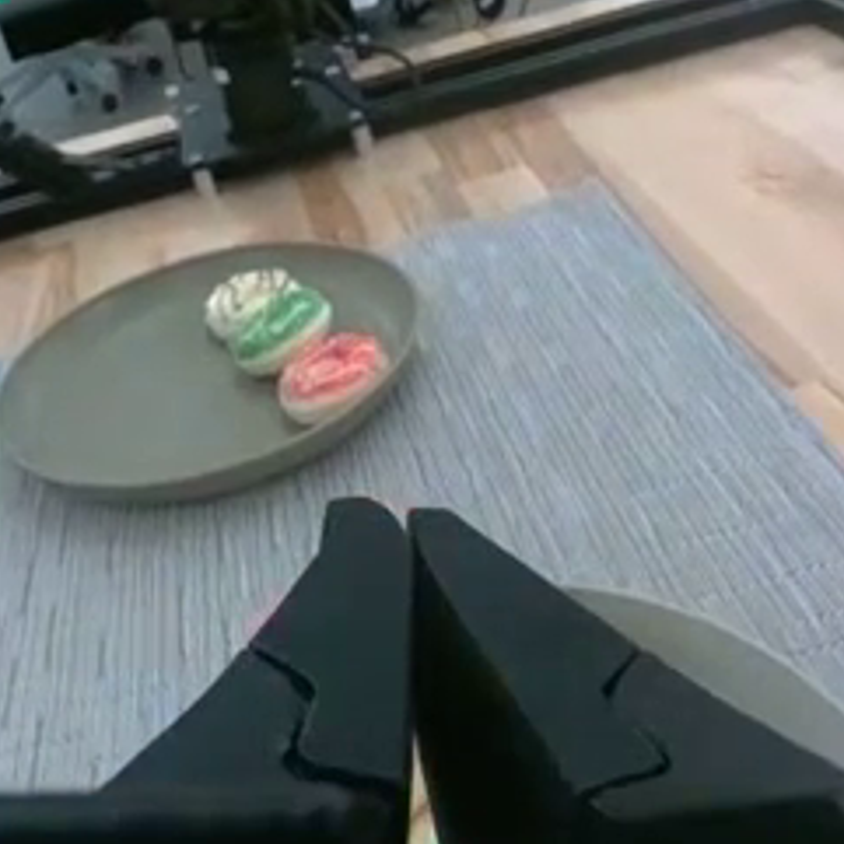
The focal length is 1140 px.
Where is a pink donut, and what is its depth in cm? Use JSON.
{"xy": [334, 376], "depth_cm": 46.4}
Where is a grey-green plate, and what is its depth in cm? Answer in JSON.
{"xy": [138, 422], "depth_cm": 50.6}
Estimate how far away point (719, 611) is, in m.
0.345
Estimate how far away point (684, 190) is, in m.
0.586
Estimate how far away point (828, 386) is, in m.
0.423
